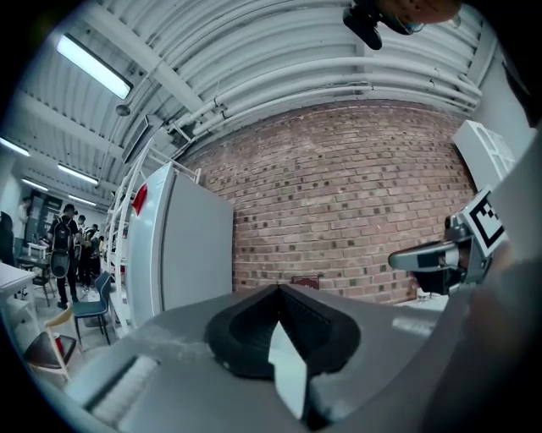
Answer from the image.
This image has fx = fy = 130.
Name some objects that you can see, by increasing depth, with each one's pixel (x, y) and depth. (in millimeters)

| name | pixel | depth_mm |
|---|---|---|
| gray refrigerator | [179, 238] | 515 |
| wooden chair | [312, 282] | 667 |

